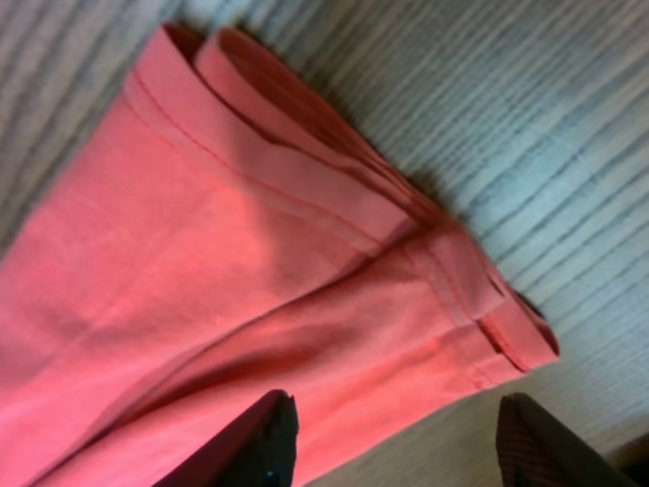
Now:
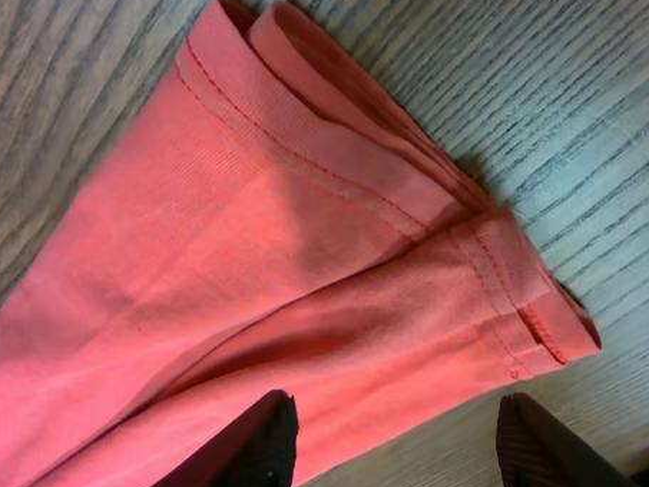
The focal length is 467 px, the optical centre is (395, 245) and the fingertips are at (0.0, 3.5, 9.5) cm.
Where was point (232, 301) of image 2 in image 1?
[191, 323]
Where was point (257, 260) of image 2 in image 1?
[214, 281]
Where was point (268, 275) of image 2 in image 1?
[226, 296]
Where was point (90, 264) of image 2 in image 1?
[42, 291]
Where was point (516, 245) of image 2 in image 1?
[468, 259]
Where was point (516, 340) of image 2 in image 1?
[477, 350]
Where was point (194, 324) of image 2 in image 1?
[152, 347]
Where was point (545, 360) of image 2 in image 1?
[506, 369]
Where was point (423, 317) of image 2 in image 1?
[381, 332]
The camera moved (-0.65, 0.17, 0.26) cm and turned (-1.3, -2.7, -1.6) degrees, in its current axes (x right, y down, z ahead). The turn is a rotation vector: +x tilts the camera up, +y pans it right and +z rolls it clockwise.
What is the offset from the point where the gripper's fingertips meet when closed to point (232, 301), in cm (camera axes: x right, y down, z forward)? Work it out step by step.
Same point in image 1: (191, 323)
Lens distortion: small
Corrected for the turn = (191, 323) rotated by (1.3, 2.7, 1.6) degrees = (215, 305)
Parallax in x = 215 - 232 = -17 px
Pixels from centre = 215 - 395 = -180 px
Depth = (focal length × move right - pixels from centre × move ahead) / parallax = (467 × (-0.65) - (-180) × 0.26) / (-17) = (-303.55 - (-46.8)) / (-17) = -256.75 / (-17) = 15.1 cm
Right of the camera = (x - centre x) × depth / focal length = (232 - 395) × 15.1 / 467 = -5.3 cm
Down from the camera = (y - centre y) × depth / focal length = (301 - 245) × 15.1 / 467 = 1.8 cm
Offset = (right, down, depth) - fingertips = (-5.3, 1.8, 15.1) - (0.0, 3.5, 9.5) = (-5.3, -1.7, 5.6) cm
Between the fingers? no
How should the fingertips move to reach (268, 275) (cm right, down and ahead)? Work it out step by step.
Same point in image 1: (226, 296)
Lens distortion: small
Corrected for the turn = (226, 296) rotated by (1.3, 2.7, 1.6) degrees = (250, 280)
Parallax in x = 250 - 268 = -18 px
Pixels from centre = 250 - 395 = -145 px
Depth = (focal length × move right - pixels from centre × move ahead) / parallax = (467 × (-0.65) - (-145) × 0.26) / (-18) = (-303.55 - (-37.7)) / (-18) = -265.85 / (-18) = 14.8 cm
Right of the camera = (x - centre x) × depth / focal length = (268 - 395) × 14.8 / 467 = -4.0 cm
Down from the camera = (y - centre y) × depth / focal length = (275 - 245) × 14.8 / 467 = 1.0 cm
Offset = (right, down, depth) - fingertips = (-4.0, 1.0, 14.8) - (0.0, 3.5, 9.5) = (-4.0, -2.5, 5.3) cm
Between the fingers? no
